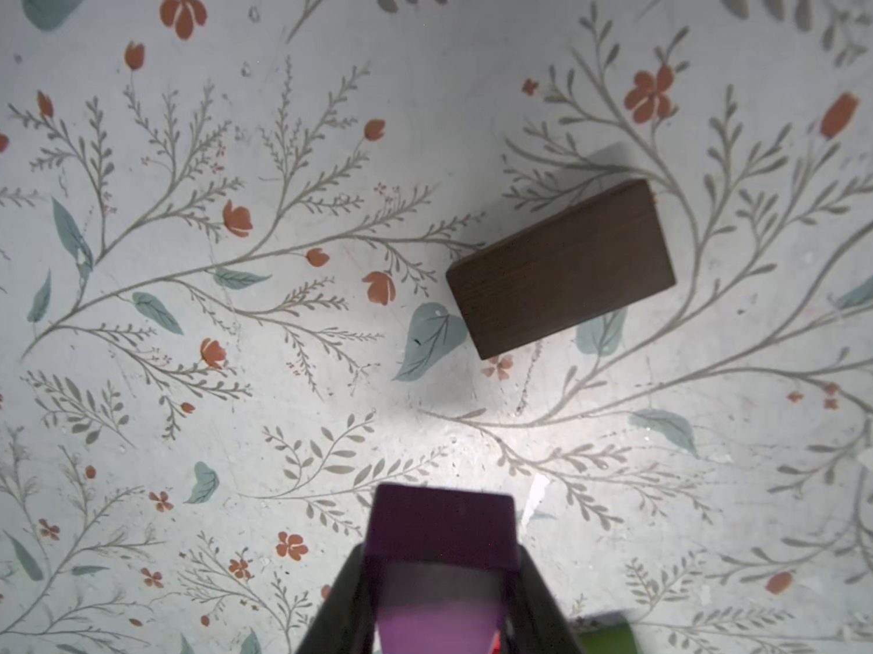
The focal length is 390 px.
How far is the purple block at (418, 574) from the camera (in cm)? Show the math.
Physical span ≈ 2.6 cm
Edges: (368, 570), (504, 582)
Span in the image = √((504 − 368)² + (582 − 570)²) = 137 px
Distance from the camera = focal length × physical span / span in the image = 390 × 2.6 / 137 = 7.4 cm
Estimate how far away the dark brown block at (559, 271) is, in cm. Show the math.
Physical span ≈ 5.9 cm
Edges: (461, 313), (661, 229)
Span in the image = √((661 − 461)² + (313 − 229)²) = 217 px
Distance from the camera = focal length × physical span / span in the image = 390 × 5.9 / 217 = 10.6 cm
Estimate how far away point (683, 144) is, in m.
0.110
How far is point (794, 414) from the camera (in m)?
0.129
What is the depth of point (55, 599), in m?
0.233
